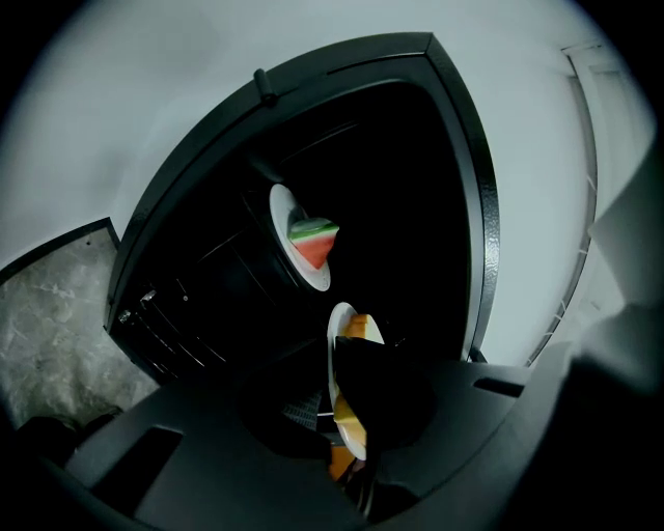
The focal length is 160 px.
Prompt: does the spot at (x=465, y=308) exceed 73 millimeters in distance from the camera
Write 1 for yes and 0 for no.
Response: 1

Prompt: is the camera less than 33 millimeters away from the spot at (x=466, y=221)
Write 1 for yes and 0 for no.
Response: 0

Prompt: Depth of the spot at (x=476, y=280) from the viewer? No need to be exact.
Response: about 103 millimeters

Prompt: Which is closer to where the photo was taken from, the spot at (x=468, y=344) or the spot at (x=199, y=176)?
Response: the spot at (x=199, y=176)

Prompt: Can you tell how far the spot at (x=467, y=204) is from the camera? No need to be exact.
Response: about 76 millimeters

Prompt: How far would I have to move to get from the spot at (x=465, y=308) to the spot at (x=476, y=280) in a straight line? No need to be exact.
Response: about 28 millimeters

